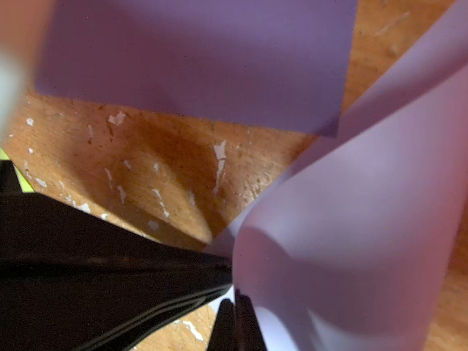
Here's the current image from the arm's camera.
By how much should the gripper move forward to bring its tips level with the lilac paper at (204, 19) in meters? 0.043 metres ahead.
As viewed from the wrist camera, by how much is the lilac paper at (204, 19) above or below the gripper's line in meters? Approximately 0.085 metres up.
sideways offset the lilac paper at (204, 19) vs gripper
I need it in meters. Best guess: 0.012 metres to the left.
